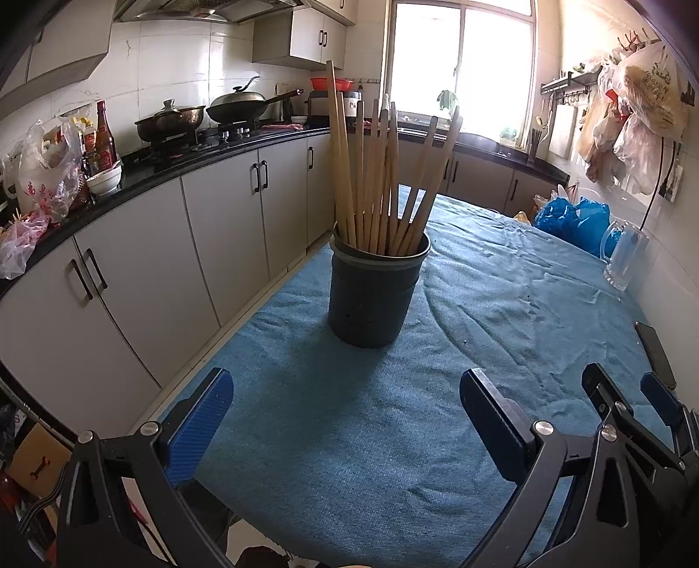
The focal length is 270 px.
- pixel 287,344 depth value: 0.24 m
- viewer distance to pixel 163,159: 0.73 m
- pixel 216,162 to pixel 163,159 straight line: 0.23 m
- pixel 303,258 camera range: 1.66 m
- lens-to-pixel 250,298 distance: 1.26 m
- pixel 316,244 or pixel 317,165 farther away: pixel 316,244
